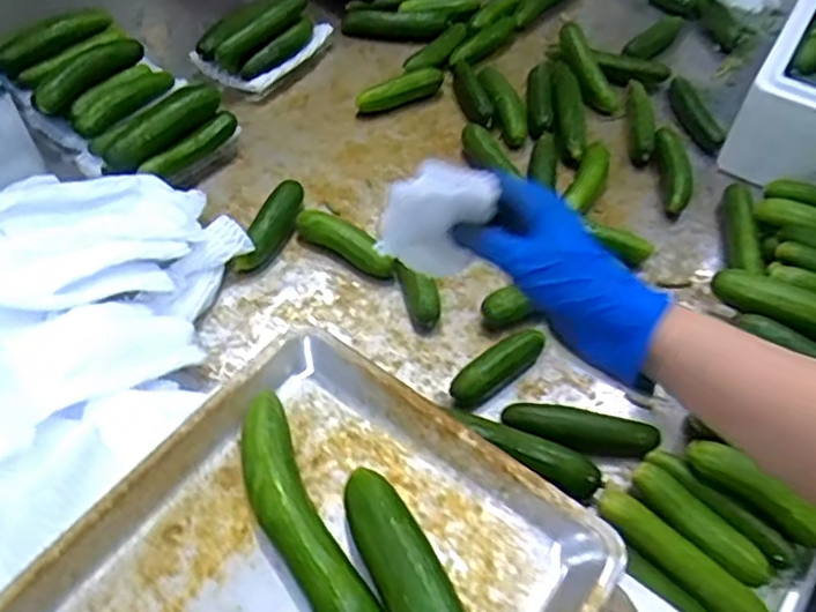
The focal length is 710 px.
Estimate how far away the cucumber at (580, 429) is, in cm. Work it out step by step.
Edges: (501, 413), (656, 447)
Real span ≈ 13.7 cm
Span in the image = √((656 - 501)² + (447 - 413)²) = 159 px
Distance from the camera = focal length · real span / span in the image = 710 · 13.7 / 159 = 61.2 cm
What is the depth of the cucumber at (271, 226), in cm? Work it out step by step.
Edges: (298, 181), (242, 273)
Real span ≈ 11.1 cm
Span in the image = √((298 - 242)² + (273 - 181)²) = 108 px
Distance from the camera = focal length · real span / span in the image = 710 · 11.1 / 108 = 73.0 cm
